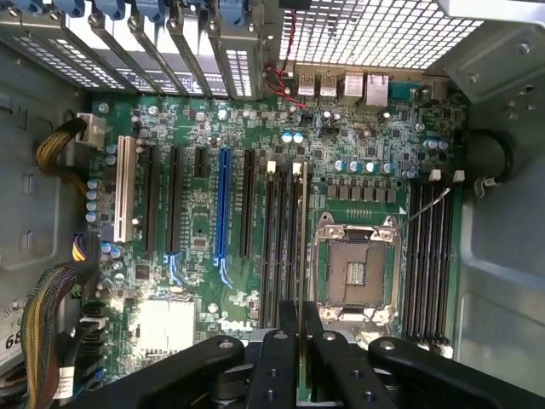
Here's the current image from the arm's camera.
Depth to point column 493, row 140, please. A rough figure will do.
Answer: About 25 cm
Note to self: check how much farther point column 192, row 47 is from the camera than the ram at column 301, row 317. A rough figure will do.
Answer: About 6 cm
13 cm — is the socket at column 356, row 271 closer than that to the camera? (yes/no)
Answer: No
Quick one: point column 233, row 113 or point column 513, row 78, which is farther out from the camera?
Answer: Point column 233, row 113
